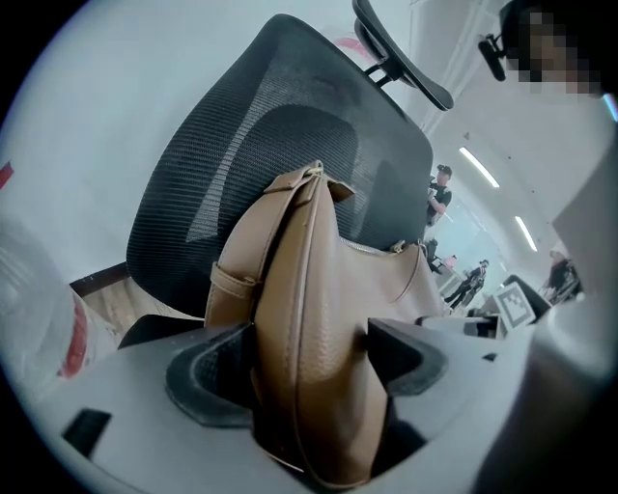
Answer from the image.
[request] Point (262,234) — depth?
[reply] about 0.085 meters
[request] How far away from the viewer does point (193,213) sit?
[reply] about 0.096 meters
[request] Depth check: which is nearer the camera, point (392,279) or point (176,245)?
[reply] point (176,245)
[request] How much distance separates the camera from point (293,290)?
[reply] about 0.066 meters
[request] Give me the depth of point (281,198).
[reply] about 0.098 meters
